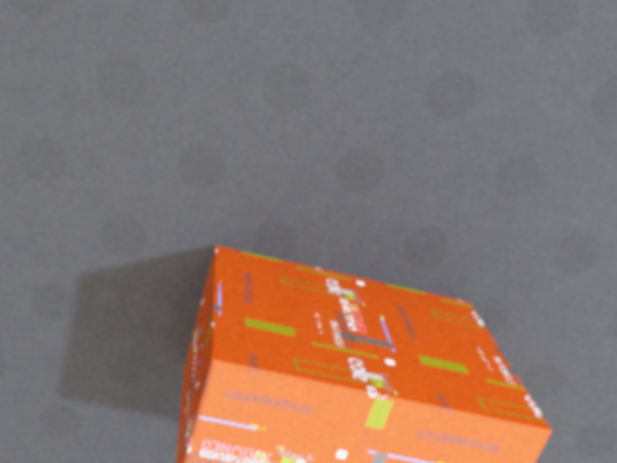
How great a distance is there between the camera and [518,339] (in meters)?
0.291

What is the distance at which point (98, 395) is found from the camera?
28.3 centimetres

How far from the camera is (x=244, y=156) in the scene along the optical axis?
25.5cm

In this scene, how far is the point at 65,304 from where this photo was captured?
267mm

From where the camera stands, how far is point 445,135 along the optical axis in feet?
0.850

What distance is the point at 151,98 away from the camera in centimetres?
24.5

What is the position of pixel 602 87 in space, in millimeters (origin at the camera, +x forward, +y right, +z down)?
(259, 92, -45)

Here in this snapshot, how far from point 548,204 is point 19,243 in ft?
0.596

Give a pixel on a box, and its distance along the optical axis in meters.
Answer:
(350, 409), 0.202 meters

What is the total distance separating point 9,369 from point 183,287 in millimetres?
75

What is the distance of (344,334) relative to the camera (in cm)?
22.9

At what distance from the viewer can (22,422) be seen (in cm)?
28.4

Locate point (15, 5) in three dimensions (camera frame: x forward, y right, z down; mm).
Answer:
(230, -89, -69)
